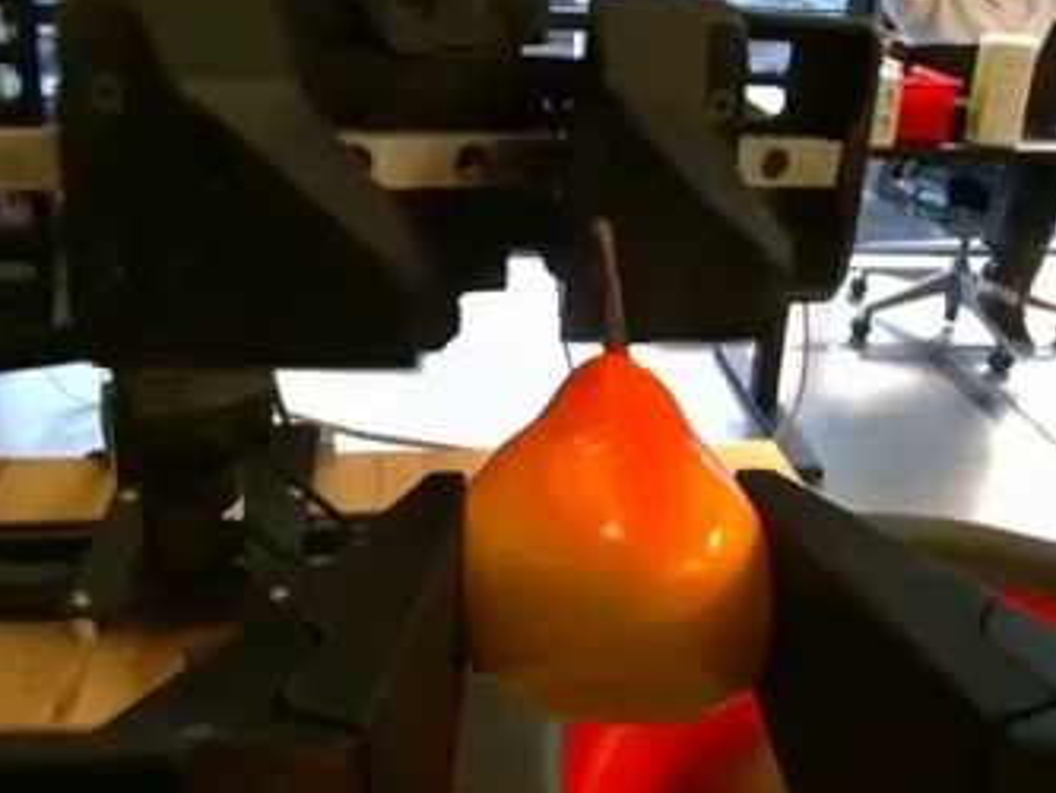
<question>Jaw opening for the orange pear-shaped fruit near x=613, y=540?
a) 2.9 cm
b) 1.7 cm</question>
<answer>a</answer>
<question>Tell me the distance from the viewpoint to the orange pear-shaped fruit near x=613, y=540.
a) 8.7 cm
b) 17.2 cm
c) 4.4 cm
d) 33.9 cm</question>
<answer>a</answer>
